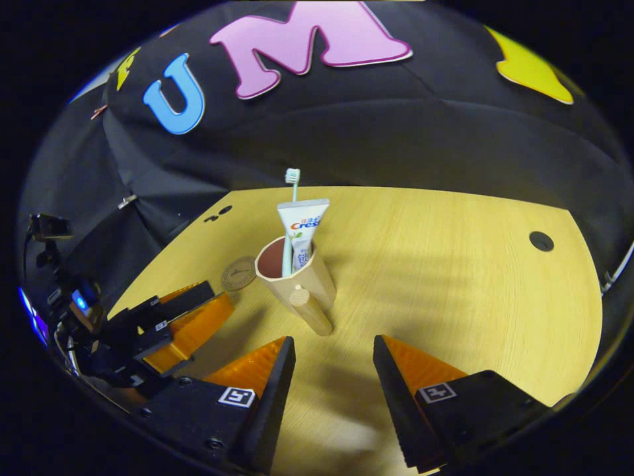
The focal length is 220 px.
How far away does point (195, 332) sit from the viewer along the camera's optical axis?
15.9cm

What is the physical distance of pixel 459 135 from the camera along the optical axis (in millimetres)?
269

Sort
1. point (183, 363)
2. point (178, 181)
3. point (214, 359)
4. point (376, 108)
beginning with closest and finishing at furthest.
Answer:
1. point (183, 363)
2. point (214, 359)
3. point (376, 108)
4. point (178, 181)

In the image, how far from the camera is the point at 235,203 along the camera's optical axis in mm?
724

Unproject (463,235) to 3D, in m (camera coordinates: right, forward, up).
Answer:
(0.231, 0.280, 0.006)

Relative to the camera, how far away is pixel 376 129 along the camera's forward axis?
0.341m

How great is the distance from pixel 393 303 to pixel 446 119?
345 mm

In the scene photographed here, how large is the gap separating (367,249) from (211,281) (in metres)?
0.319

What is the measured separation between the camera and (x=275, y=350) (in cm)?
11.8

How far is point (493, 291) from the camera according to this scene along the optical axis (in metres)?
0.192

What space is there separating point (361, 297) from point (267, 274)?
0.125m

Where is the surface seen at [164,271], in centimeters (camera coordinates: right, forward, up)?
(-45.4, 50.9, -10.6)

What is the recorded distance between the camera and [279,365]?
0.327ft

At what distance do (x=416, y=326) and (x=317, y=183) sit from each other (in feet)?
1.528

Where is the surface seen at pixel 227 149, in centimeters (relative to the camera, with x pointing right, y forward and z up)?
(-27.2, 55.4, 30.1)

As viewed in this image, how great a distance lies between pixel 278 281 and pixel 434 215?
0.298 m

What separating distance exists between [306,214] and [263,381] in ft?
0.488

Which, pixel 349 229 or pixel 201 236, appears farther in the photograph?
pixel 201 236

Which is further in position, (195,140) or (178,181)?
(178,181)

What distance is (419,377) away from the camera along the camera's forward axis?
0.076 metres

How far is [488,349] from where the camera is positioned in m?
0.141

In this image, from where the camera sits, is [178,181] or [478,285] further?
[178,181]

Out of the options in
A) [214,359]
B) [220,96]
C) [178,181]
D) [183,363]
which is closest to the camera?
[183,363]
